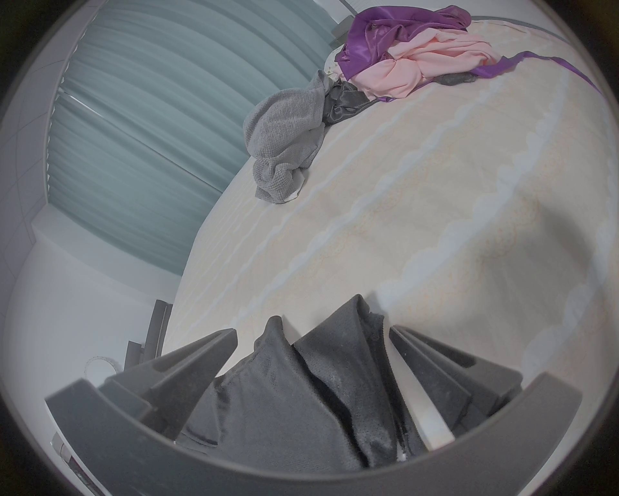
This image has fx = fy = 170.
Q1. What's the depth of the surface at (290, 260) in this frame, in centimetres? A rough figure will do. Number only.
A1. 18

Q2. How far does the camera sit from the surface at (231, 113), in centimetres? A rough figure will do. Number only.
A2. 99

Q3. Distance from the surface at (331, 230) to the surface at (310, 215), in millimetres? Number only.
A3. 44

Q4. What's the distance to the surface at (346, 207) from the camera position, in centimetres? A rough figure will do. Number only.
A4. 15

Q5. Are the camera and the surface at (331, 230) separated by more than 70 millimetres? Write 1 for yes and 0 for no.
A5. 1

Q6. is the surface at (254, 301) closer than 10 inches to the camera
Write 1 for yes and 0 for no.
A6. 1

